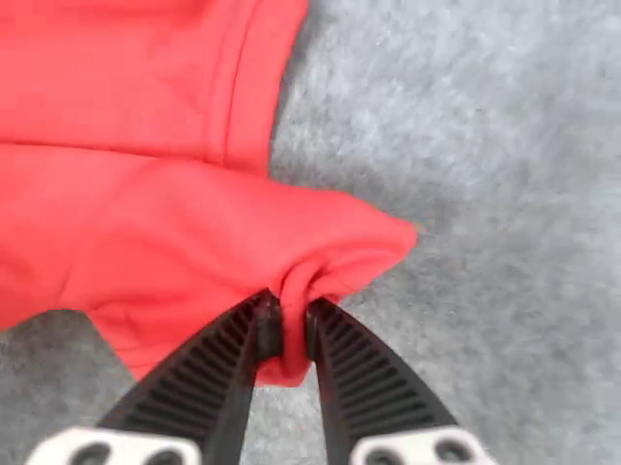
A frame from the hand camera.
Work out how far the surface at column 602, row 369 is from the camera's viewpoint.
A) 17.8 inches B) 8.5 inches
B
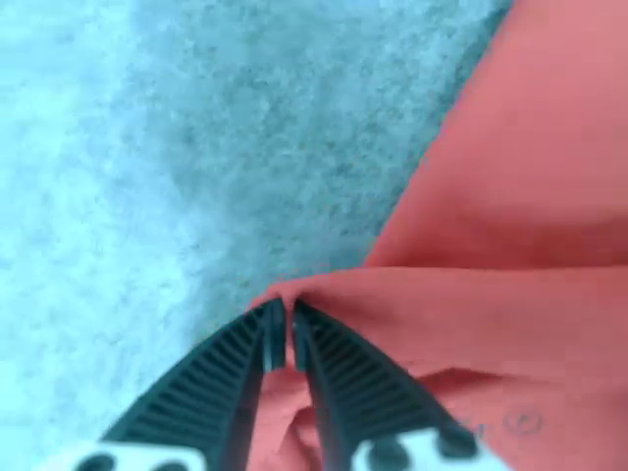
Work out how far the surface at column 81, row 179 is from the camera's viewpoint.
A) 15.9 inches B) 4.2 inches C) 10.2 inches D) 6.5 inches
D
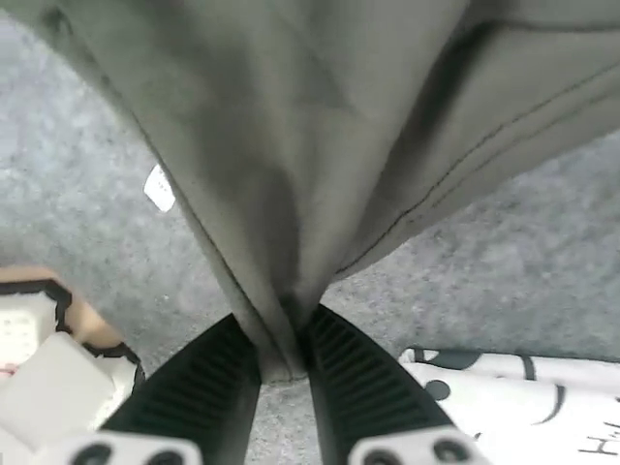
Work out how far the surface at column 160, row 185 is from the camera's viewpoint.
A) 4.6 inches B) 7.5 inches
B
